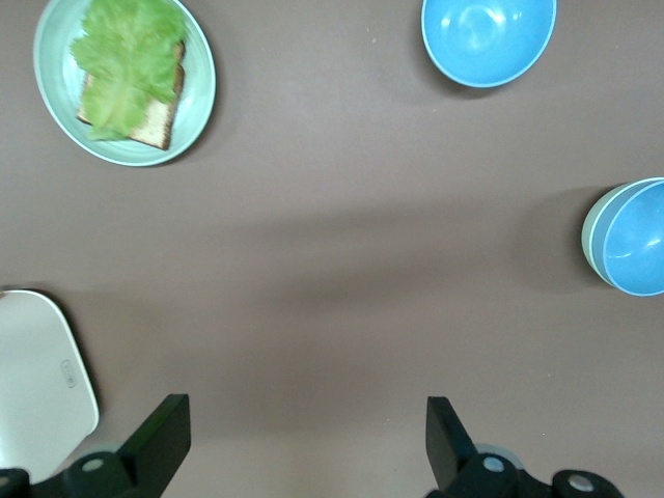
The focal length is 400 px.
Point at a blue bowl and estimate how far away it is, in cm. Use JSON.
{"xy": [482, 42], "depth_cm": 44.2}
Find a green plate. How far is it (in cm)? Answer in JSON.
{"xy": [58, 73], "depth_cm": 45.4}
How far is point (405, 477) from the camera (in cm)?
61.2
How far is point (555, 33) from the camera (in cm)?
44.5
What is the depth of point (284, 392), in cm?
57.4
